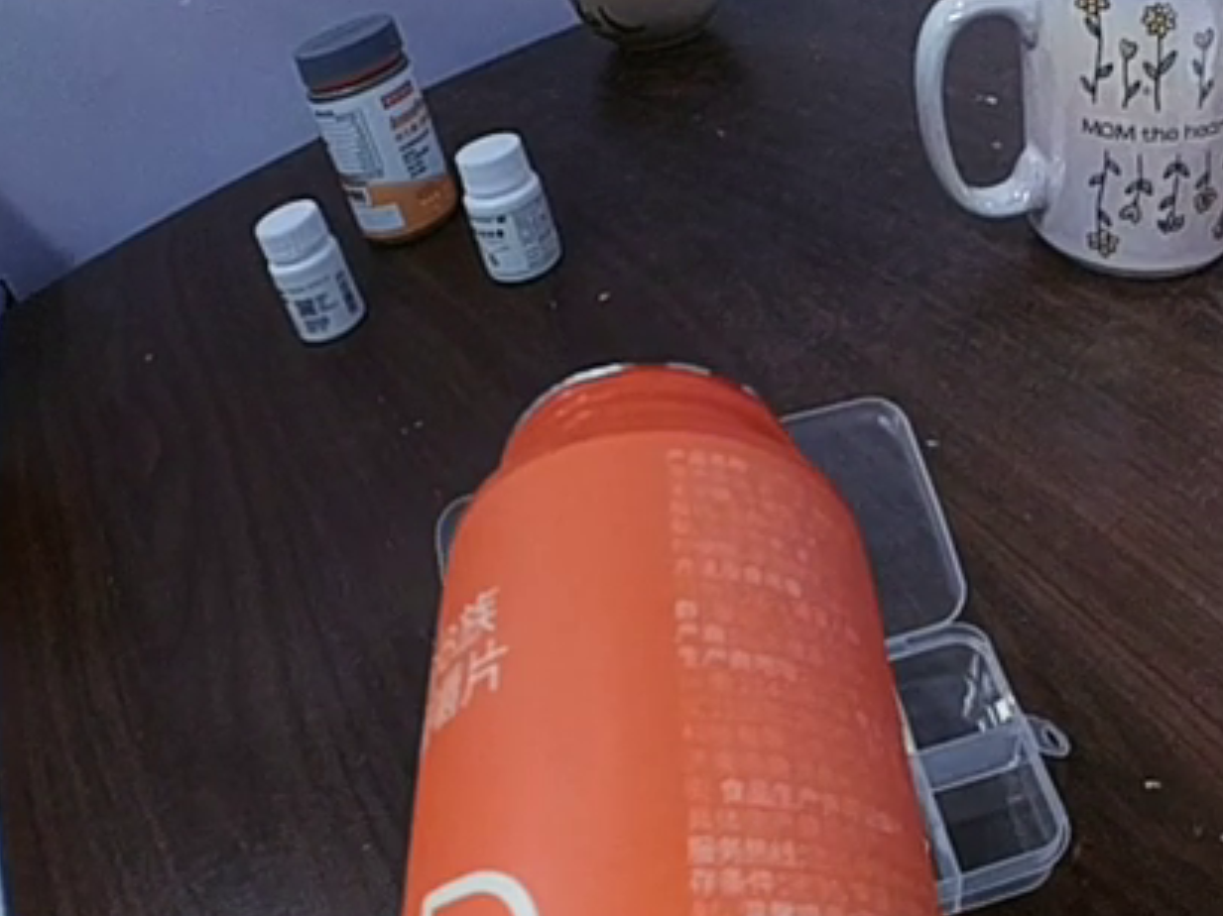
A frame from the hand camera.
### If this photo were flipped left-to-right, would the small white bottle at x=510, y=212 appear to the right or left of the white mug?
right

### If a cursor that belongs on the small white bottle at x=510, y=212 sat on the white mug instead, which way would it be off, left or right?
right

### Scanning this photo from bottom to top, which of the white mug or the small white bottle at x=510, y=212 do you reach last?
the white mug

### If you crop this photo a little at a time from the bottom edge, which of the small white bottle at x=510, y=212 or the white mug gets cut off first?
the small white bottle

